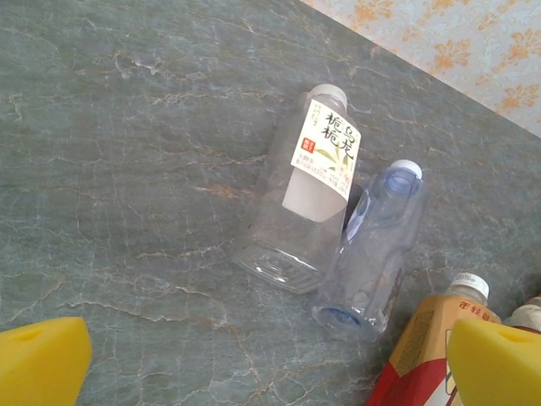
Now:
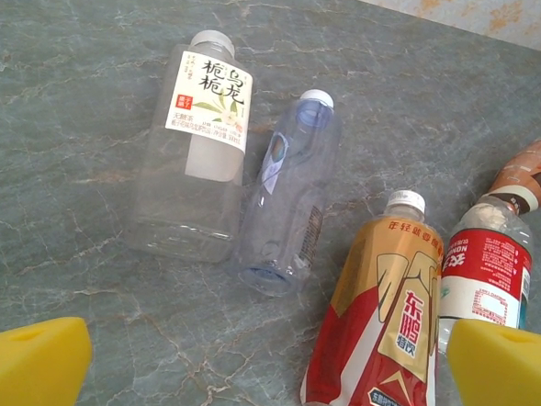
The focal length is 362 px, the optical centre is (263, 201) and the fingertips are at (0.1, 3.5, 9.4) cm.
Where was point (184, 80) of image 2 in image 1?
[310, 125]
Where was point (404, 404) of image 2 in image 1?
out of view
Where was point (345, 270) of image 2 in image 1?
[408, 334]
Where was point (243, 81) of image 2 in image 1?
[355, 138]
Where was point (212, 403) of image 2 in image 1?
out of view
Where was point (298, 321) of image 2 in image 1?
[355, 369]
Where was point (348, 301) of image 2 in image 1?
[412, 364]
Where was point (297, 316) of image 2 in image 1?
[354, 364]
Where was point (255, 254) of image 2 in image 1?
[346, 299]
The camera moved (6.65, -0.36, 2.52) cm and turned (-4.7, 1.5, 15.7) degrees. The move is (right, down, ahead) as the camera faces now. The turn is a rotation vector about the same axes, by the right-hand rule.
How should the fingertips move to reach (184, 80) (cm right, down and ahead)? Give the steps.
In image 1: (310, 125)
Lens distortion: small
Corrected for the turn = (310, 125) rotated by (4.7, -1.5, -15.7) degrees = (275, 85)
Shift in x = 275 - 184 = 91 px
Pixels from centre = 275 - 263 = 12 px
Depth = (focal length · move right - pixels from centre · move ahead) / shift = (362 · 6.65 - 12 · 2.52) / 91 = (2407.3 - 30.24) / 91 = 2377.06 / 91 = 26.1 cm
Right of the camera = (x - centre x) · depth / focal length = (184 - 263) · 26.1 / 362 = -5.7 cm
Down from the camera = (y - centre y) · depth / focal length = (80 - 201) · 26.1 / 362 = -8.7 cm
From the fingertips = (right, down, depth) - fingertips = (-5.7, -8.7, 26.1) - (0.1, 3.5, 9.4) = (-5.8, -12.2, 16.7) cm
Between the fingers? no
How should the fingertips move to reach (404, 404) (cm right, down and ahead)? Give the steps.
In image 1: out of view, so can't triangulate
Depth by eye ≈ 19.5 cm
Right of the camera = (x - centre x) · depth / focal length = (404 - 263) · 19.5 / 362 = 7.6 cm
Down from the camera = (y - centre y) · depth / focal length = (404 - 201) · 19.5 / 362 = 10.9 cm
From the fingertips = (right, down, depth) - fingertips = (7.6, 10.9, 19.5) - (0.1, 3.5, 9.4) = (7.5, 7.4, 10.1) cm
Between the fingers? no
